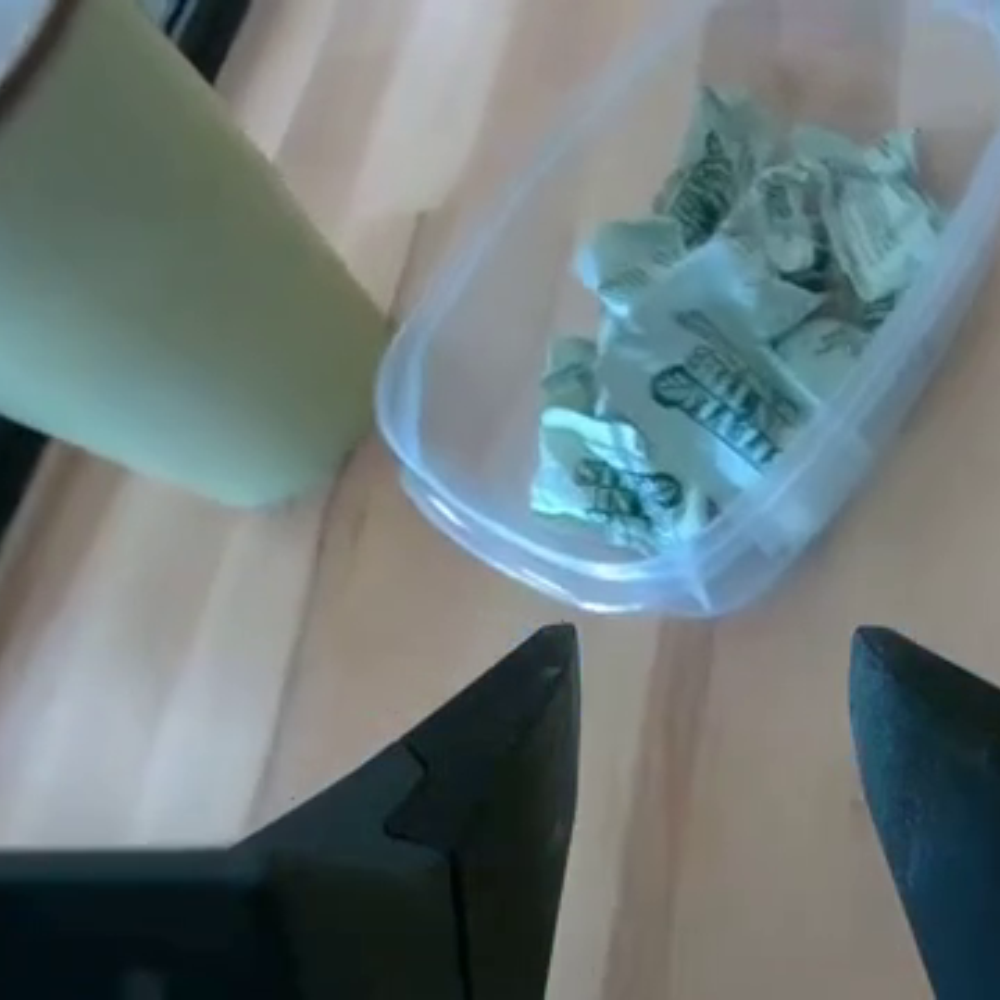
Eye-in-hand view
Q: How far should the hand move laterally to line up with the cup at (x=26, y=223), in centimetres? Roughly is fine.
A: left: 12
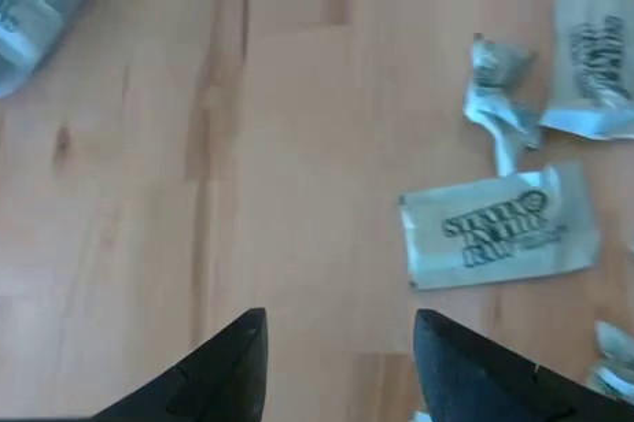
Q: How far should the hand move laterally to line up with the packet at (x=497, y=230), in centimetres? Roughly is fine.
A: right: 5
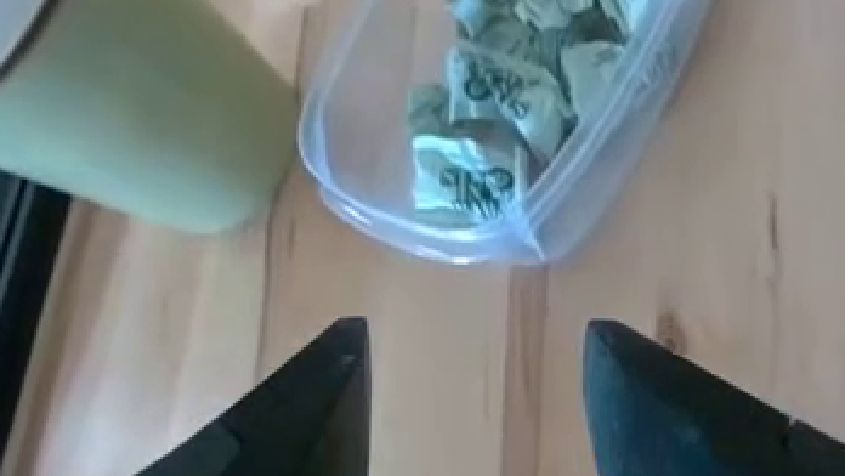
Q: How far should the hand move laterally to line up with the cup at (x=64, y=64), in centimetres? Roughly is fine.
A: left: 11
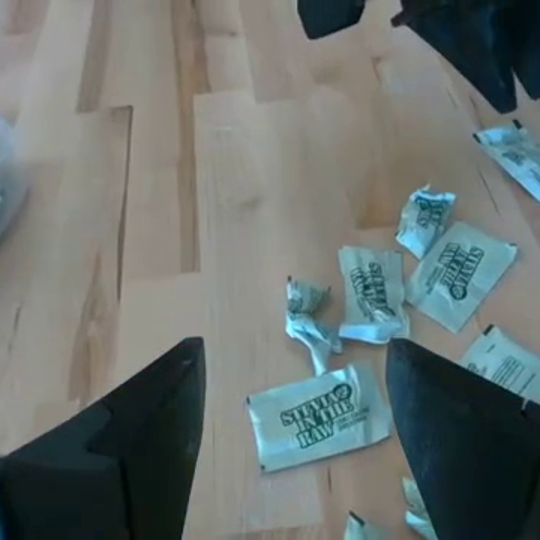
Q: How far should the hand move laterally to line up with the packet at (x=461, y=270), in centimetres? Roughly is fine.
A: right: 9
